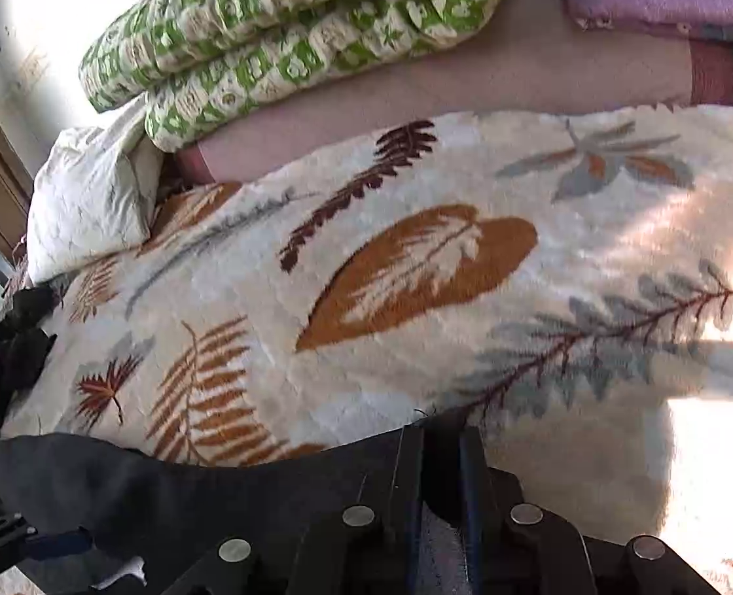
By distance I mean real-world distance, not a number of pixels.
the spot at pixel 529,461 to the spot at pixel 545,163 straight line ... 25.8 centimeters
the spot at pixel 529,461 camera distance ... 15.7 centimeters
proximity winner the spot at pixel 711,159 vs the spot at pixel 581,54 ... The spot at pixel 711,159
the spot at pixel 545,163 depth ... 30.9 centimeters
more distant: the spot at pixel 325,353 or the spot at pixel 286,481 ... The spot at pixel 325,353
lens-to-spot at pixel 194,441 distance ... 24.7 centimeters
